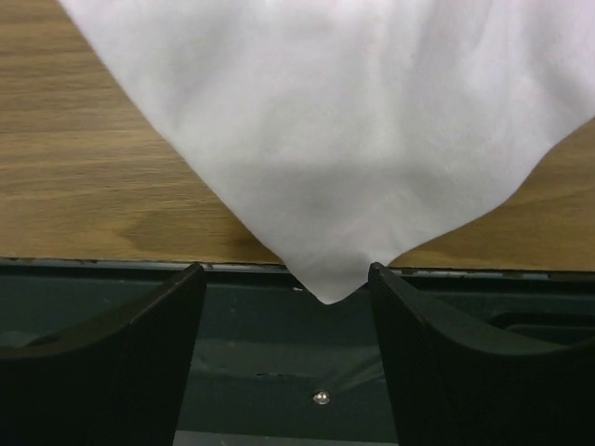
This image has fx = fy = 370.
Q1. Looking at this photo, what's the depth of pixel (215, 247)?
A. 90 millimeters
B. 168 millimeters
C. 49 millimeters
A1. B

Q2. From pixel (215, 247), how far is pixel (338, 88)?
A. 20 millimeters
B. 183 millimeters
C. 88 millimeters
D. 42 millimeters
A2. C

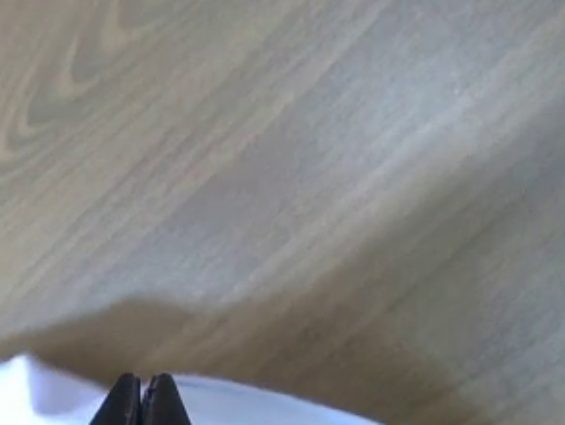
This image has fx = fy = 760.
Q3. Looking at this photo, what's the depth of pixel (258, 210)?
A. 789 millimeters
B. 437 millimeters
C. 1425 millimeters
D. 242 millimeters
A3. D

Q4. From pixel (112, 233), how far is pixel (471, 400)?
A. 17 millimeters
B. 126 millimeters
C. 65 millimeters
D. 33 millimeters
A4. B

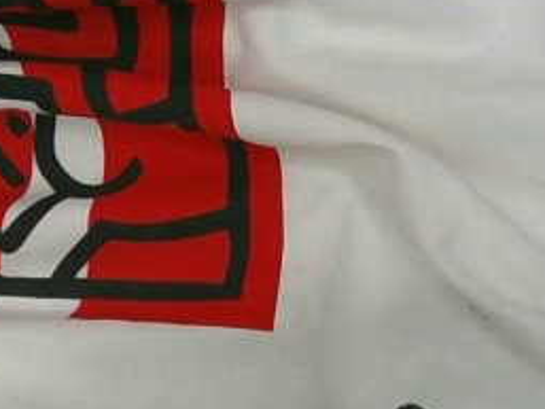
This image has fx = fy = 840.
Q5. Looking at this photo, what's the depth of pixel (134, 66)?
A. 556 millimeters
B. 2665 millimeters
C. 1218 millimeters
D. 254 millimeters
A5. D

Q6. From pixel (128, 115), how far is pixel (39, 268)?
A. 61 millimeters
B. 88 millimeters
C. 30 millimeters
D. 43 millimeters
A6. A

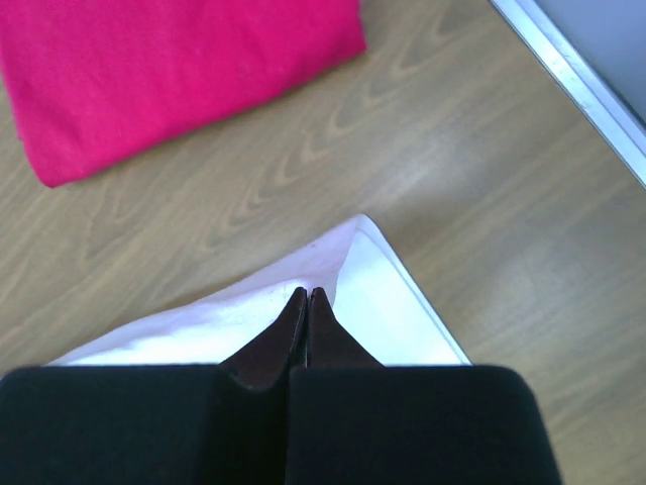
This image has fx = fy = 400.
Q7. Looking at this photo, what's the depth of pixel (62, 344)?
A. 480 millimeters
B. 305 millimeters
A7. B

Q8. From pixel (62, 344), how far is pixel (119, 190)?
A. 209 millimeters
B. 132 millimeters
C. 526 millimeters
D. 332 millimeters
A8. B

